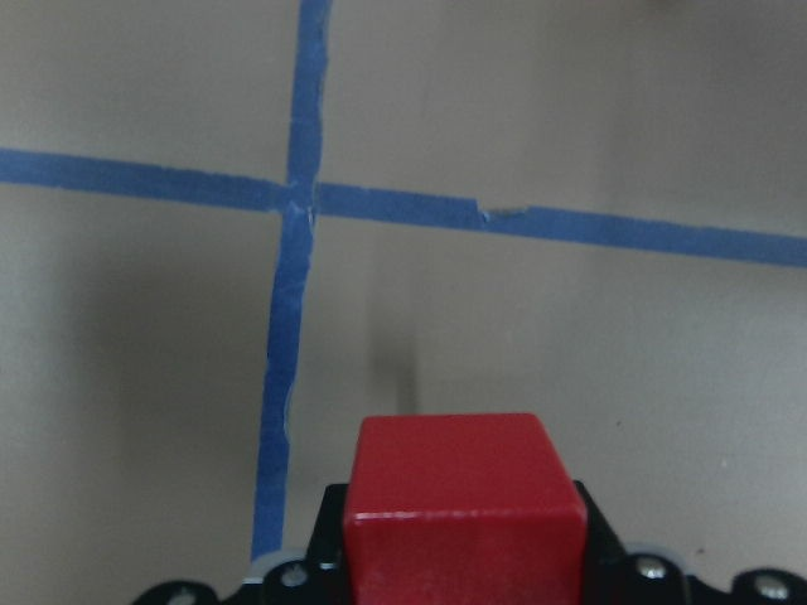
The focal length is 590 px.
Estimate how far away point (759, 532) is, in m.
0.22
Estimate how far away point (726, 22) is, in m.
0.17
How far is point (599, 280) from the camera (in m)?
0.19
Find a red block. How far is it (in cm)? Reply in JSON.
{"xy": [467, 509], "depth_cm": 11.7}
